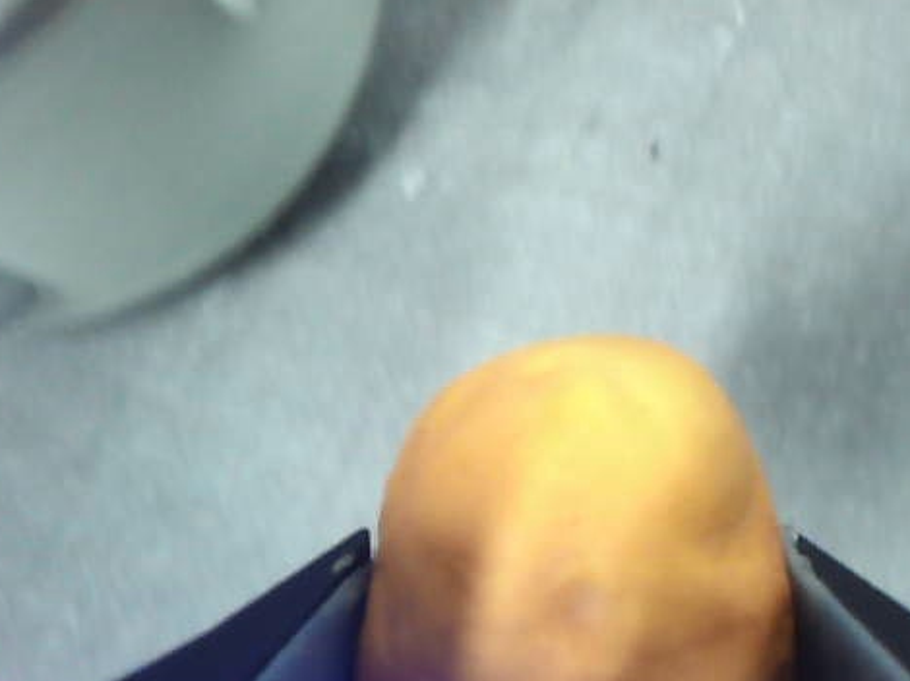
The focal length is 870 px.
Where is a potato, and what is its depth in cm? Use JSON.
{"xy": [568, 581], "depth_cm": 9.2}
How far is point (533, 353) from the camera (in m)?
0.116
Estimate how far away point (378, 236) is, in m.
0.312
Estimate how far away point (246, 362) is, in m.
0.308
